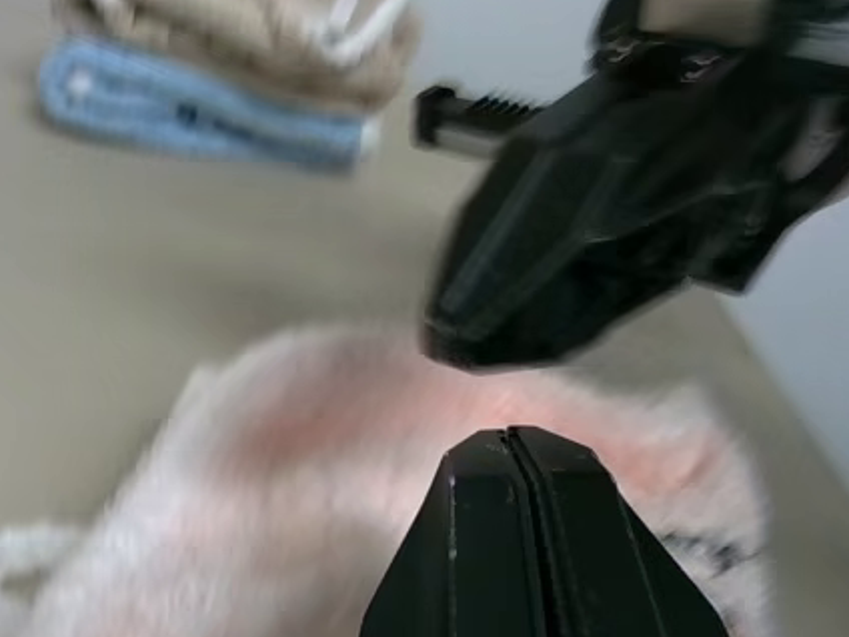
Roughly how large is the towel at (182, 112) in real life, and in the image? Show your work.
Real size ≈ 14.0 cm
Endpoints: (41, 71), (354, 163)
Apparent size = √((354 - 41)² + (163 - 71)²) = 326 px
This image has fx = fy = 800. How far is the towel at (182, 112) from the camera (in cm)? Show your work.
Distance = focal length · real size / apparent size = 800 · 14.0 / 326 = 34.4 cm
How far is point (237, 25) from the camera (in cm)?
31.9
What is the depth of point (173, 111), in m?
0.344
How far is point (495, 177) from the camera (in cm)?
11.9
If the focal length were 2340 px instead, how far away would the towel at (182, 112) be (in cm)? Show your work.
Distance = focal length · real size / apparent size = 2340 · 14.0 / 326 = 100.5 cm
